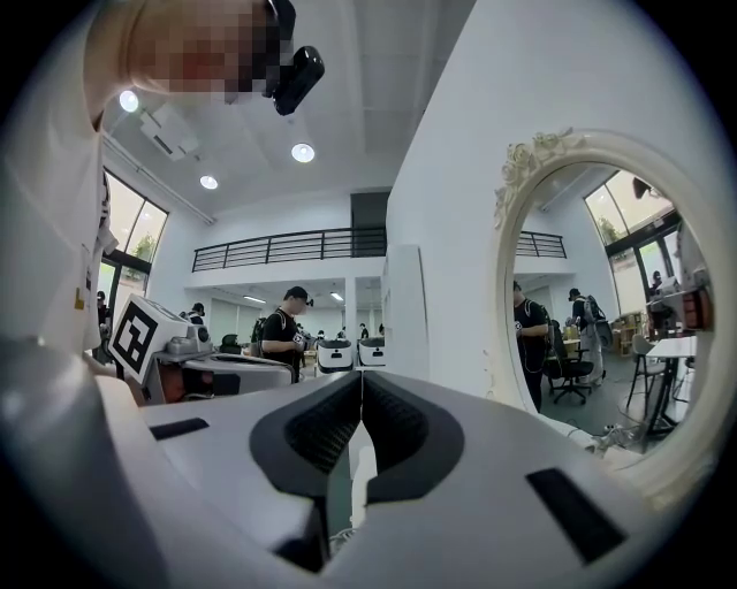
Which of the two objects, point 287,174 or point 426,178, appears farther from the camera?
point 287,174

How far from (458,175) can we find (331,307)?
16.146ft

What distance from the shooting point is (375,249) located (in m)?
4.12

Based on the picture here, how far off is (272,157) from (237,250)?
284.4 cm

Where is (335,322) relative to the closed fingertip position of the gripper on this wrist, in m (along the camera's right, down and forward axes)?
(-0.935, 0.960, 4.990)

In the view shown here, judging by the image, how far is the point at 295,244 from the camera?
14.210ft

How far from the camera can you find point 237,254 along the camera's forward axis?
14.558 feet

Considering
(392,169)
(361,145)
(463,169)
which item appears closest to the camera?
(463,169)

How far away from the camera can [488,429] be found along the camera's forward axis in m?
0.04

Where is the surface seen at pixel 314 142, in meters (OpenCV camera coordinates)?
(-1.284, -3.621, 3.431)

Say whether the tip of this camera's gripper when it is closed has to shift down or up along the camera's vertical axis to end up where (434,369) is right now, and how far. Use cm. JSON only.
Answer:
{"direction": "down", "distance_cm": 48.2}

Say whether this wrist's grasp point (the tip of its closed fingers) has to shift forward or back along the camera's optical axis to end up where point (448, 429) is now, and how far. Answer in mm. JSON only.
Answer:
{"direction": "back", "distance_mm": 59}

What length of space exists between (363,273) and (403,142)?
11.590ft

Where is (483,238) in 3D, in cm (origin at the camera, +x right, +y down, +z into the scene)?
(40.6, -17.6, 53.1)

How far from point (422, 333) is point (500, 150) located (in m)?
1.14

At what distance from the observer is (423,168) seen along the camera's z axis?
3.567ft

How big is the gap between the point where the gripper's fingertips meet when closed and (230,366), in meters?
0.12

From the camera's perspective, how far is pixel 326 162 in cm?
397.9

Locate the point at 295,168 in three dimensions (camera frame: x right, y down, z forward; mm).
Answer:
(-1959, -3294, 3996)

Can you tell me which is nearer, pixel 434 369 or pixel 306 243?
pixel 434 369

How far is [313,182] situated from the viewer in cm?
440.1

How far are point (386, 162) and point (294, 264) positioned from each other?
3626mm

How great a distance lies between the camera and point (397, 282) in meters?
1.32

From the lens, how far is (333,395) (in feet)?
0.26

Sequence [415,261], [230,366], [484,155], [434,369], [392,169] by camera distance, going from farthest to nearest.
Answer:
1. [392,169]
2. [415,261]
3. [434,369]
4. [484,155]
5. [230,366]

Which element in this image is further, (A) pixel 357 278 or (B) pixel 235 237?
(B) pixel 235 237

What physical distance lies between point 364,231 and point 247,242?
351.2 centimetres
